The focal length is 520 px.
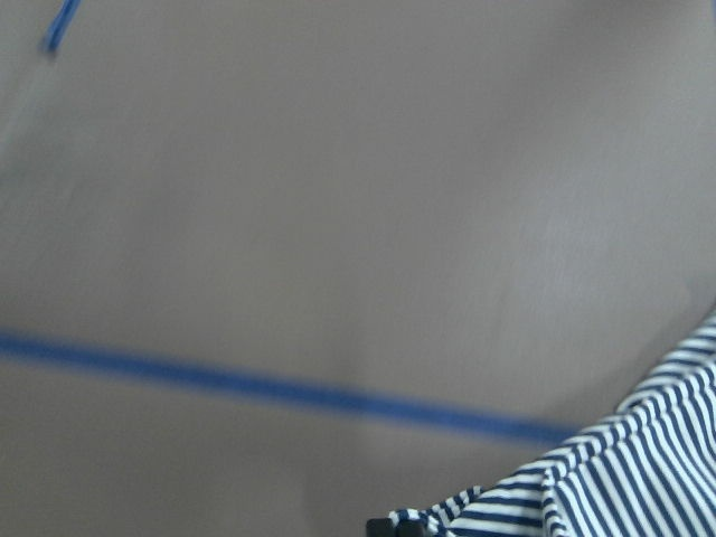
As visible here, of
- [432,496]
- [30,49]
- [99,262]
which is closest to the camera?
[432,496]

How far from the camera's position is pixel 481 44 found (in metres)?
0.317

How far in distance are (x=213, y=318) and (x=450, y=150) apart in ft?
0.499

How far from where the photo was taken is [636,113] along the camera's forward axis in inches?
12.04

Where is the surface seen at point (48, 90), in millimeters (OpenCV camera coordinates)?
(-166, -97, 277)

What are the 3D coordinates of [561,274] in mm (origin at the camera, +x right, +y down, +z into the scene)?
(101, 2, 259)

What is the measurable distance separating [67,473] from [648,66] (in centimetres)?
38.0

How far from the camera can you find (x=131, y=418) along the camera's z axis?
8.51 inches

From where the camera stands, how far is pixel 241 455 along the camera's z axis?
21.3cm

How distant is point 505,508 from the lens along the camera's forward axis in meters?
0.210

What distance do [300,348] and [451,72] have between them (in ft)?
0.612

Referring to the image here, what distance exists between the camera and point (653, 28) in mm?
336

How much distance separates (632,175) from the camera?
0.944 feet

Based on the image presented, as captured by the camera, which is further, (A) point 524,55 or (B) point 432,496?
(A) point 524,55

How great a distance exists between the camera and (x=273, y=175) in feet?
0.880

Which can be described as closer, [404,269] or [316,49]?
[404,269]

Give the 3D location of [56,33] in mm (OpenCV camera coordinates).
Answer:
(-171, -135, 293)

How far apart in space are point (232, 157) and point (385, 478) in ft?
0.568

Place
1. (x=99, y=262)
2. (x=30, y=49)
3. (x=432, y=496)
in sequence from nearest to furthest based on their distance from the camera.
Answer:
(x=432, y=496)
(x=99, y=262)
(x=30, y=49)

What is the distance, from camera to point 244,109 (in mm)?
283

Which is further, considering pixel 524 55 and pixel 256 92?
pixel 524 55

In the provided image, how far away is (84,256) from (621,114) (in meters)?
0.301

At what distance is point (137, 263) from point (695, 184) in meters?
0.298
